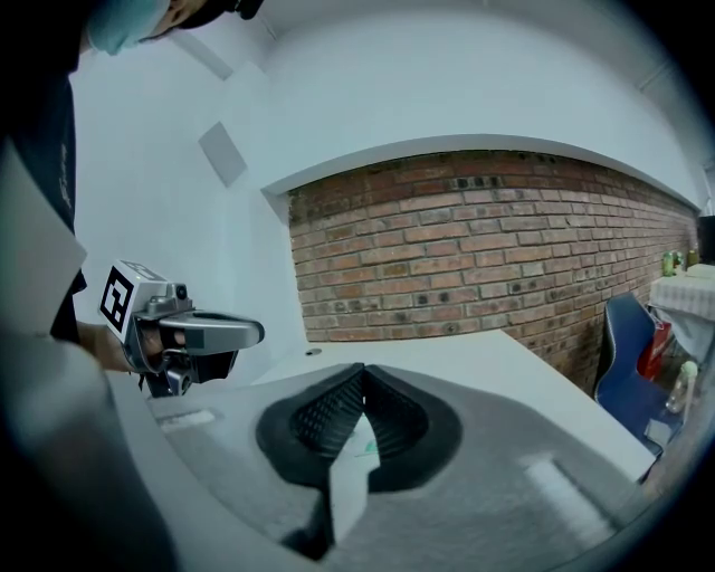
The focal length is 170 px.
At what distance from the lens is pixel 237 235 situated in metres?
0.543

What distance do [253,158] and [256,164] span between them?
0.038 m

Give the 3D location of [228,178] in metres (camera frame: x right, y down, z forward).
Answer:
(-0.550, -0.440, 0.525)

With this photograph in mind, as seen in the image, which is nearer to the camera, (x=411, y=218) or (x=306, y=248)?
(x=411, y=218)

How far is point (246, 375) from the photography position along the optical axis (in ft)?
1.644

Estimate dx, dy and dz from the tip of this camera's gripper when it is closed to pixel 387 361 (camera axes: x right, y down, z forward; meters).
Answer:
(0.088, 0.191, 0.399)

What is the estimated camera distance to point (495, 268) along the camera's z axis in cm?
53.2

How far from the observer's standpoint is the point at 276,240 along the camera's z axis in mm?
650

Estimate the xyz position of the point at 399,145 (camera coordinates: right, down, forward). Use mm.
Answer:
(124, -456, 459)

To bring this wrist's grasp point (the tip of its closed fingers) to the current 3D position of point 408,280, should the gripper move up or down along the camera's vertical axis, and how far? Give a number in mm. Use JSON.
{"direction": "up", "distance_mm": 65}

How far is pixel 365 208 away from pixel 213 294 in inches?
25.60

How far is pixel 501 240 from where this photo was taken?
0.518 metres

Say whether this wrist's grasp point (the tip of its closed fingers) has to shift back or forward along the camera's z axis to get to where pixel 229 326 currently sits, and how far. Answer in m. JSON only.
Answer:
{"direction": "forward", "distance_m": 0.032}

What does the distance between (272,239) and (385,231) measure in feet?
1.495

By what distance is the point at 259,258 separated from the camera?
1.871ft

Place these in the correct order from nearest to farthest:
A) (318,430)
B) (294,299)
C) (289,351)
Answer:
(318,430) < (289,351) < (294,299)

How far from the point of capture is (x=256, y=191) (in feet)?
1.824

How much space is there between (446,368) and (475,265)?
1.249 feet

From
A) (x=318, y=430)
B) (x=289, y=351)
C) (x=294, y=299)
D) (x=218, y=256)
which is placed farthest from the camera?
(x=294, y=299)

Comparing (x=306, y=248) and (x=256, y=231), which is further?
(x=306, y=248)

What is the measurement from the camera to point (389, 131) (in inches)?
17.25

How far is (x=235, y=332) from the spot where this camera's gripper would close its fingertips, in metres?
0.122

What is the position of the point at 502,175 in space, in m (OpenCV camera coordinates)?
(0.557, -0.430, 0.486)

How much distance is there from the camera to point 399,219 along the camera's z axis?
0.605 m

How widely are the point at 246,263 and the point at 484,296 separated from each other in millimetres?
880

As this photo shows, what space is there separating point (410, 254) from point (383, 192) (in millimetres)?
263

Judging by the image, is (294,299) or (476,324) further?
(294,299)
